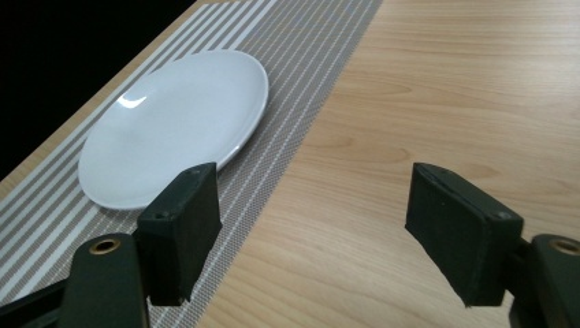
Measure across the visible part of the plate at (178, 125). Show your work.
Real size ≈ 19.8 cm
Opposite edges: (78, 175), (267, 78)
Size in the image = √((267 − 78)² + (175 − 78)²) = 212 px
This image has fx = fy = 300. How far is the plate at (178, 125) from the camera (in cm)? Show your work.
Distance from the camera = focal length × real size ÷ size in the image = 300 × 19.8 ÷ 212 = 28.0 cm
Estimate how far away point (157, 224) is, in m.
0.07
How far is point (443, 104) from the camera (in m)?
0.22
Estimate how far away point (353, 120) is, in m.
0.24
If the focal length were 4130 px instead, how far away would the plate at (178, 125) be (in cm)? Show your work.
Distance from the camera = focal length × real size ÷ size in the image = 4130 × 19.8 ÷ 212 = 385.7 cm
